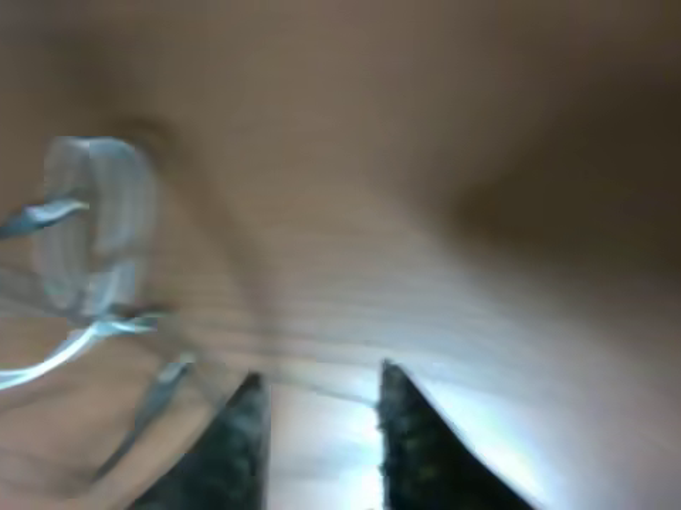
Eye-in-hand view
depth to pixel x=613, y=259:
149 mm.
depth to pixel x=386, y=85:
180 mm.
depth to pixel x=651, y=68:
145 mm.
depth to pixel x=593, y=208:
151 mm.
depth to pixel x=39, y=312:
273 mm.
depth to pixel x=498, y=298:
163 mm.
